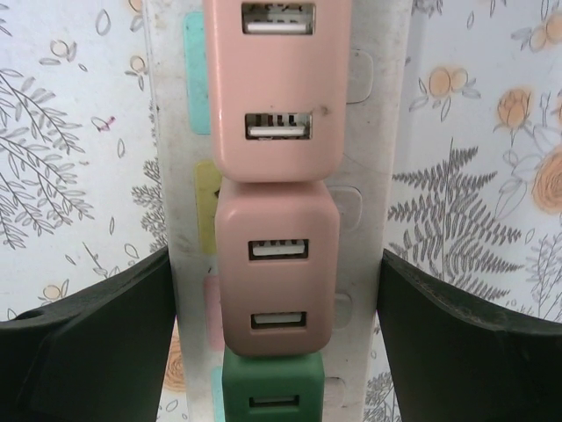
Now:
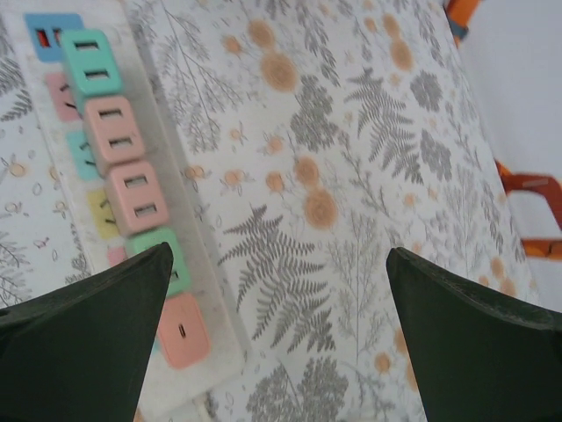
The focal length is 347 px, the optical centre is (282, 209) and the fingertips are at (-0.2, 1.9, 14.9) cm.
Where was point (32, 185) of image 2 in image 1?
[95, 15]
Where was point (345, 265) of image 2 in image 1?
[549, 276]
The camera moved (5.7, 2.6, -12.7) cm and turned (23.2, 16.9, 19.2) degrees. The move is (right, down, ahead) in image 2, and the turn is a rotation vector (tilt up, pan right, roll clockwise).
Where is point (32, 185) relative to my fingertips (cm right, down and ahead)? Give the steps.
Same point in image 1: (95, 15)
Lens distortion: small
With the camera's turn undone = (95, 15) rotated by (-23.2, -16.9, -19.2) degrees = (-76, 242)
Shift in x = -76 - 32 = -108 px
Pixels from centre = -76 - 282 = -358 px
Depth = (focal length × move right - pixels from centre × move ahead) / shift = (347 × 5.7 - (-358) × (-12.7)) / (-108) = (1977.9 - 4546.6) / (-108) = -2568.7 / (-108) = 23.8 cm
Right of the camera ≈ -17.5 cm
Down from the camera ≈ -1.6 cm
From the fingertips = (right, down, depth) - fingertips = (-17.5, -1.6, 23.8) - (-0.2, 1.9, 14.9) = (-17.3, -3.5, 8.9) cm
Between the fingers? no
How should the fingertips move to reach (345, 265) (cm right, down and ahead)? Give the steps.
Same point in image 1: (549, 276)
Lens distortion: small
With the camera's turn undone = (549, 276) rotated by (-23.2, -16.9, -19.2) degrees = (461, 337)
Shift in x = 461 - 345 = 116 px
Pixels from centre = 461 - 282 = 179 px
Depth = (focal length × move right - pixels from centre × move ahead) / shift = (347 × 5.7 - 179 × (-12.7)) / 116 = (1977.9 - (-2273.3)) / 116 = 4251.2 / 116 = 36.6 cm
Right of the camera = (x - centre x) × depth / focal length = (345 - 282) × 36.6 / 347 = 6.6 cm
Down from the camera = (y - centre y) × depth / focal length = (265 - 209) × 36.6 / 347 = 5.9 cm
From the fingertips = (right, down, depth) - fingertips = (6.6, 5.9, 36.6) - (-0.2, 1.9, 14.9) = (6.8, 4.0, 21.7) cm
Between the fingers? no
